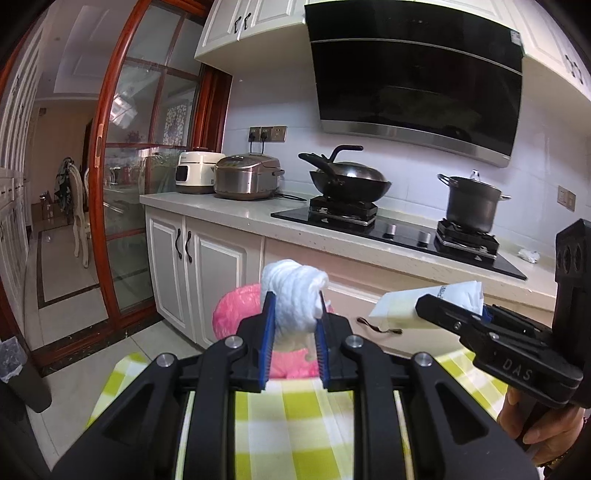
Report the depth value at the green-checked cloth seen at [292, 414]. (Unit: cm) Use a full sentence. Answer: The green-checked cloth seen at [292, 414] appears at a camera distance of 27.8 centimeters.
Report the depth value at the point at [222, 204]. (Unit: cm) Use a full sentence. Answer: The point at [222, 204] appears at a camera distance of 82.6 centimeters.
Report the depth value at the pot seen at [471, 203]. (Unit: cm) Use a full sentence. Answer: The pot seen at [471, 203] appears at a camera distance of 53.9 centimeters.
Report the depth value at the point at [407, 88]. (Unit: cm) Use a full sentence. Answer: The point at [407, 88] appears at a camera distance of 66.2 centimeters.
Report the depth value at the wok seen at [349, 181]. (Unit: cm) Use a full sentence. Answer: The wok seen at [349, 181] appears at a camera distance of 66.5 centimeters.
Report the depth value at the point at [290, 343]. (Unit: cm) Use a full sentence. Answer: The point at [290, 343] appears at a camera distance of 12.2 centimeters.
